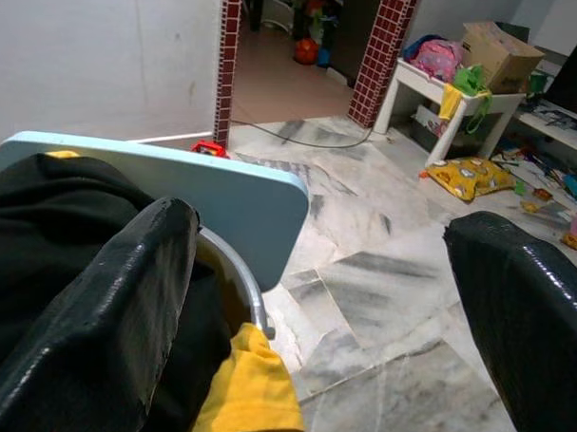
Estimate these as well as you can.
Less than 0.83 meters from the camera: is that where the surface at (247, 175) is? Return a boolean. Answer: true
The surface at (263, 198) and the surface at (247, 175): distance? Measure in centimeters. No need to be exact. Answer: Around 3 centimeters, point to point.
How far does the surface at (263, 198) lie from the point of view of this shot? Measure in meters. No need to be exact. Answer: Approximately 0.46 meters.
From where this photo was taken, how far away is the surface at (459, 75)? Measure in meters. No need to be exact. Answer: Around 1.57 meters.
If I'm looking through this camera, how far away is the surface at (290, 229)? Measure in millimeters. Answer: That's 475 millimeters.
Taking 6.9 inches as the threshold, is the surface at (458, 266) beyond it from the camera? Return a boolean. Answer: false
